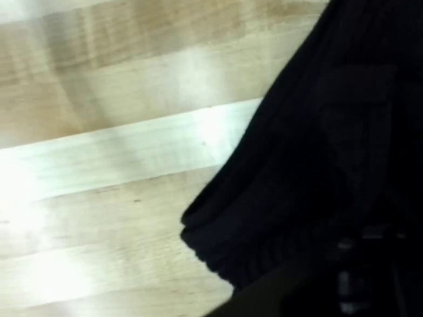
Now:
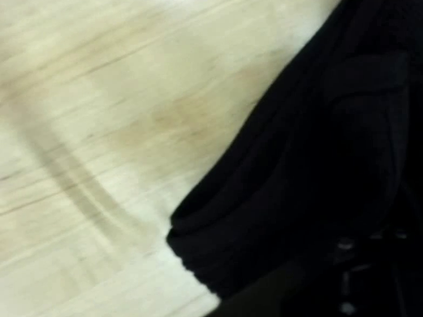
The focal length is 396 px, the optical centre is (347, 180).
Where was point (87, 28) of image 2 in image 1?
out of view
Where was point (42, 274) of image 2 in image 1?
out of view
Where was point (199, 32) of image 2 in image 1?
out of view
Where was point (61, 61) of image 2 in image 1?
out of view
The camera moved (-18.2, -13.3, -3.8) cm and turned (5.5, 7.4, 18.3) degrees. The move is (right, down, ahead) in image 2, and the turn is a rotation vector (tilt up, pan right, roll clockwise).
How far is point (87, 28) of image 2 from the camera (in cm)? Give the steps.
Match in image 1: out of view, so can't triangulate
Depth ≈ 15.6 cm
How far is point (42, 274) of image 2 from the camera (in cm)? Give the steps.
Match in image 1: out of view, so can't triangulate
Depth ≈ 16.2 cm
